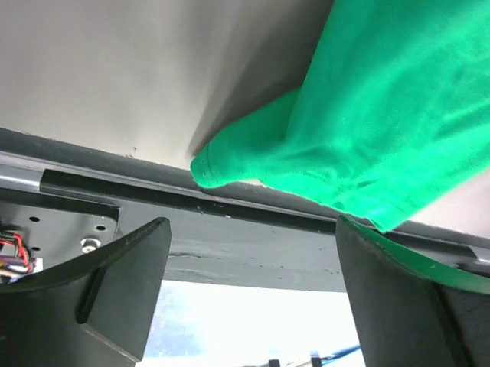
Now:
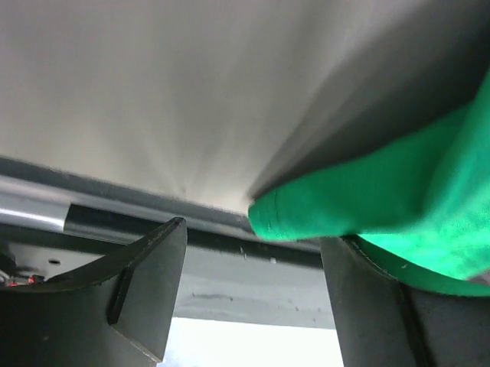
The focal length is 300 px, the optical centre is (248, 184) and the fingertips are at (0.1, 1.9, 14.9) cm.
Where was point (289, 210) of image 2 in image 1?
[218, 158]
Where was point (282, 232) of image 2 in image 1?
[213, 178]
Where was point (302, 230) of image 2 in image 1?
[227, 175]
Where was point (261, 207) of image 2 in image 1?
[198, 159]
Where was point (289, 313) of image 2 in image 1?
[254, 272]
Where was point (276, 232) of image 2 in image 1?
[209, 179]
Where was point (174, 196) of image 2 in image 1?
[131, 157]
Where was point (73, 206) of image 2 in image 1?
[47, 171]
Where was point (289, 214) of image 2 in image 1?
[216, 162]
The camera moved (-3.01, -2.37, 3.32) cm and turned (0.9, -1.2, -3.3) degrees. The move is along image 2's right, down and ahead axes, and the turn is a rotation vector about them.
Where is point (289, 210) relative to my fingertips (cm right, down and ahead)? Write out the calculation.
Same point in image 1: (218, 158)
Lens distortion: small
Corrected for the turn = (218, 158) rotated by (-0.9, 1.2, 3.3) degrees = (226, 161)
Parallax in x = 226 - 289 = -63 px
Pixels from centre = 226 - 248 = -22 px
Depth = (focal length × move right - pixels from centre × move ahead) / parallax = (300 × (-3.01) - (-22) × 3.32) / (-63) = (-903 - (-73.04)) / (-63) = -829.96 / (-63) = 13.2 cm
Right of the camera = (x - centre x) × depth / focal length = (289 - 248) × 13.2 / 300 = 1.8 cm
Down from the camera = (y - centre y) × depth / focal length = (210 - 184) × 13.2 / 300 = 1.1 cm
Offset = (right, down, depth) - fingertips = (1.8, 1.1, 13.2) - (0.1, 1.9, 14.9) = (1.7, -0.8, -1.7) cm
Between the fingers? maybe
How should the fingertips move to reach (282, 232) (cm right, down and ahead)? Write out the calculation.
Same point in image 1: (213, 178)
Lens distortion: small
Corrected for the turn = (213, 178) rotated by (-0.9, 1.2, 3.3) degrees = (220, 181)
Parallax in x = 220 - 282 = -62 px
Pixels from centre = 220 - 248 = -28 px
Depth = (focal length × move right - pixels from centre × move ahead) / parallax = (300 × (-3.01) - (-28) × 3.32) / (-62) = (-903 - (-92.96)) / (-62) = -810.04 / (-62) = 13.1 cm
Right of the camera = (x - centre x) × depth / focal length = (282 - 248) × 13.1 / 300 = 1.5 cm
Down from the camera = (y - centre y) × depth / focal length = (232 - 184) × 13.1 / 300 = 2.1 cm
Offset = (right, down, depth) - fingertips = (1.5, 2.1, 13.1) - (0.1, 1.9, 14.9) = (1.4, 0.2, -1.8) cm
Between the fingers? maybe
